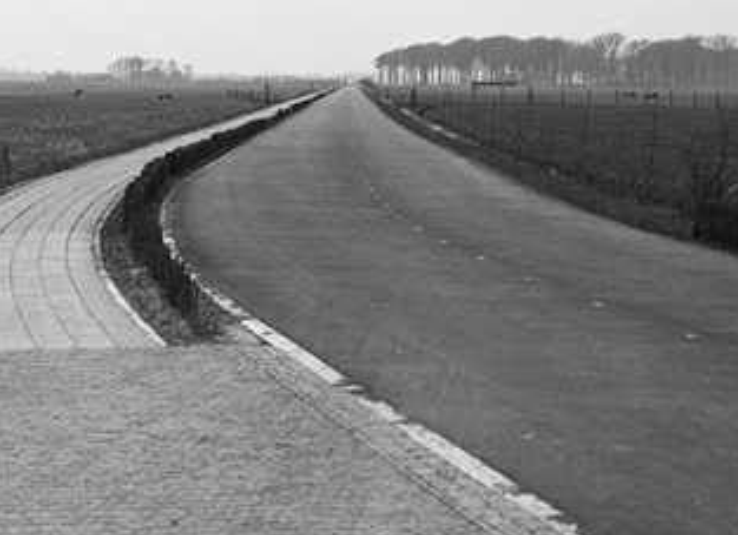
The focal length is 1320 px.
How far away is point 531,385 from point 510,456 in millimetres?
2014

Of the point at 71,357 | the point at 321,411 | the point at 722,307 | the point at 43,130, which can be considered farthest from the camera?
the point at 43,130

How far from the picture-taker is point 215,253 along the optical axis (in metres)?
17.4

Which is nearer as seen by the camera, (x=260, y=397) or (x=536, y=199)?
(x=260, y=397)

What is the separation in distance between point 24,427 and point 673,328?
255 inches

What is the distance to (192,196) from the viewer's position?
25422 millimetres

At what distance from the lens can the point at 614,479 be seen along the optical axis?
7.25 meters

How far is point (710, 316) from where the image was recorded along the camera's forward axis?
12.9 m

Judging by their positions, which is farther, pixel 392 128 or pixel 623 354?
pixel 392 128

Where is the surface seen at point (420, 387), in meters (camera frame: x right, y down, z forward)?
(0.36, 0.85, 9.52)

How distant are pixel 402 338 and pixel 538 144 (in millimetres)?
30446

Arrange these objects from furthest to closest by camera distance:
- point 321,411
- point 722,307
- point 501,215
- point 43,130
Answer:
point 43,130 → point 501,215 → point 722,307 → point 321,411

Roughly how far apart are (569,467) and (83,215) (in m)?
14.7

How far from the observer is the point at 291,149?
40.8 m

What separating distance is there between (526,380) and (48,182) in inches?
774

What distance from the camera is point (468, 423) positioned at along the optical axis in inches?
334

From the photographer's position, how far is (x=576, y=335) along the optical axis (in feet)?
38.4

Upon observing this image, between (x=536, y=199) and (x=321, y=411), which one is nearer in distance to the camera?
(x=321, y=411)

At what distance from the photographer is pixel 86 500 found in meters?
6.45

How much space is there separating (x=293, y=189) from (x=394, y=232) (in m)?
7.50

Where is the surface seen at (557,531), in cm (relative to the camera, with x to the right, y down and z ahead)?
(86, 120, 624)

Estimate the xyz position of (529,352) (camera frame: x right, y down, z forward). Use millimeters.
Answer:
(1295, 680, 10913)

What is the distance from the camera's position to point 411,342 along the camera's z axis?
1127 centimetres
